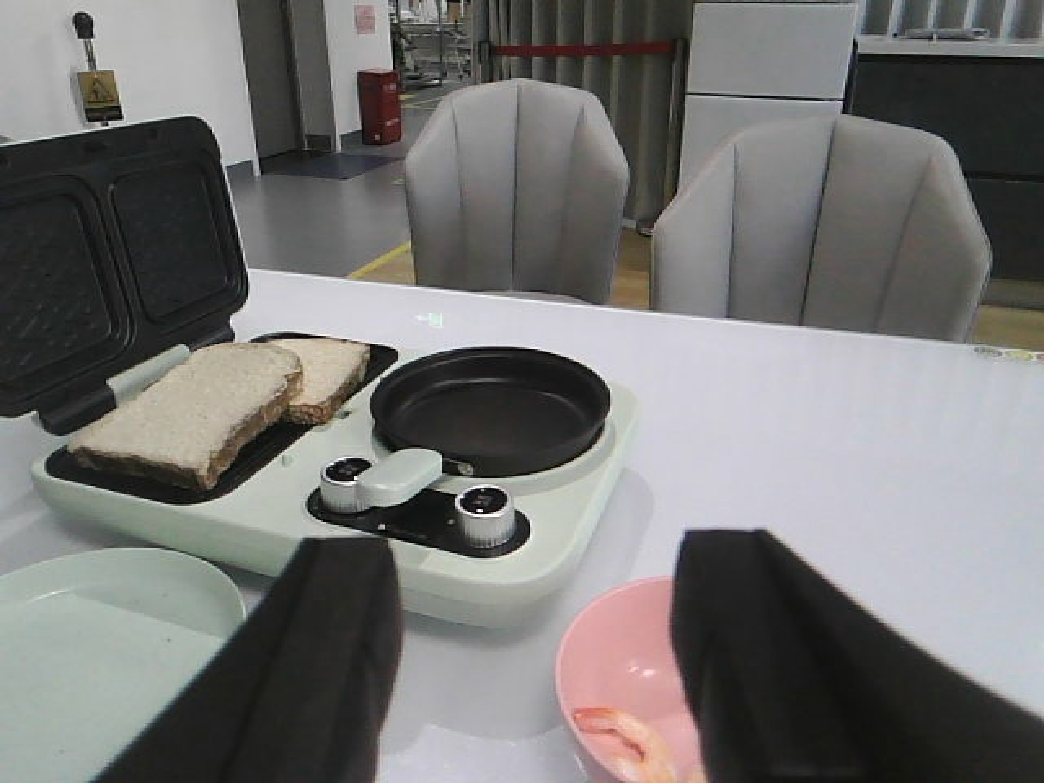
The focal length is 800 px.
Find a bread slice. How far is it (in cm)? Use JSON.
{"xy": [183, 431], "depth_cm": 50.0}
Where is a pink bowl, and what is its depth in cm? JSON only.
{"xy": [614, 661], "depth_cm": 38.5}
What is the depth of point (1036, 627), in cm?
45.9
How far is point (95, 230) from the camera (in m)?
0.568
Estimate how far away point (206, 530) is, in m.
0.459
